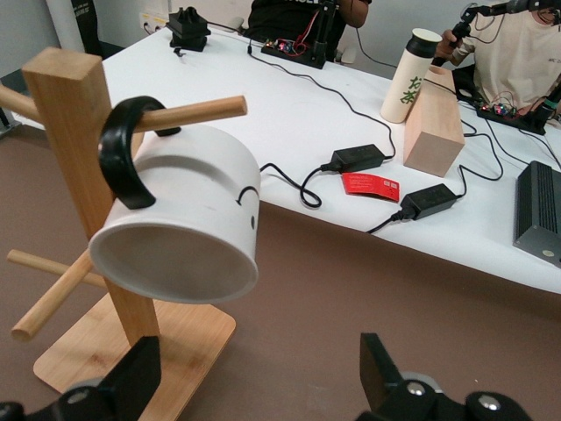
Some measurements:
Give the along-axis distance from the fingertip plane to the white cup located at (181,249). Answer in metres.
0.054 metres.
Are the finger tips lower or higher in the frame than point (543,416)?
Higher.
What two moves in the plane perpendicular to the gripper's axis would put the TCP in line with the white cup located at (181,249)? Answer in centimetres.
5.4 centimetres to the left and 3.5 centimetres up.
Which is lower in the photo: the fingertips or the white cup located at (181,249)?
The fingertips.
